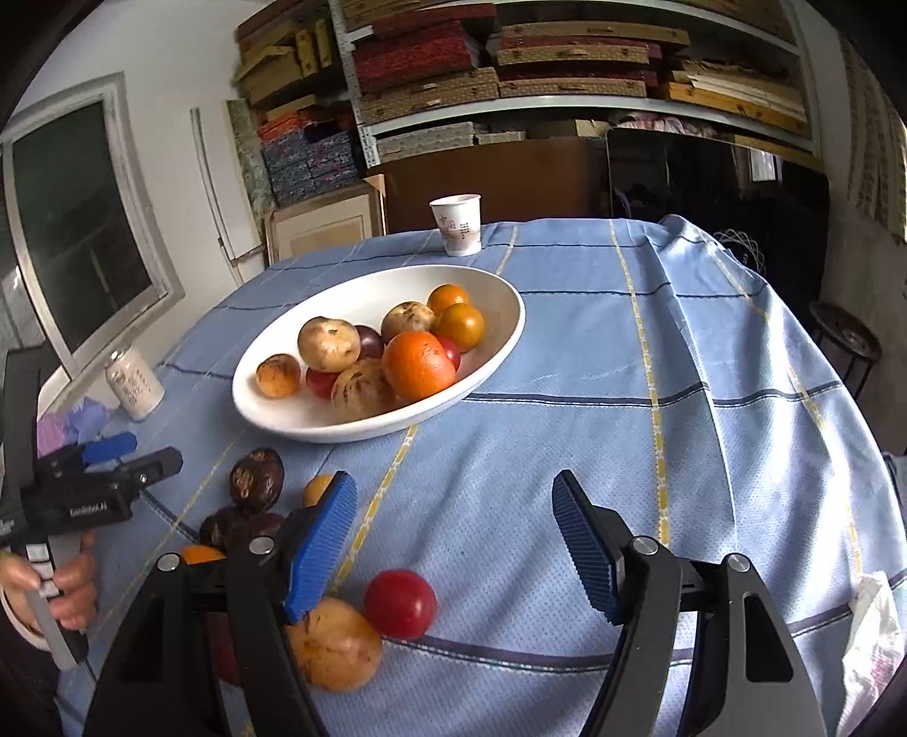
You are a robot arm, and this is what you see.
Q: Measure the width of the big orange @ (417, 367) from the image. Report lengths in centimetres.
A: The big orange @ (417, 367): about 3.7 cm.
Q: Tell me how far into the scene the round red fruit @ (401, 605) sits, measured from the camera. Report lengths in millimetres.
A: I'd say 120 mm.
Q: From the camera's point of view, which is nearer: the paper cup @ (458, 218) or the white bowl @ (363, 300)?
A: The white bowl sits closer.
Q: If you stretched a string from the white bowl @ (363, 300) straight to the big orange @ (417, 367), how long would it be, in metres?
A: Just about 0.217 m.
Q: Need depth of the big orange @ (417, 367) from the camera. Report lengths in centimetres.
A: About 19.6 cm.
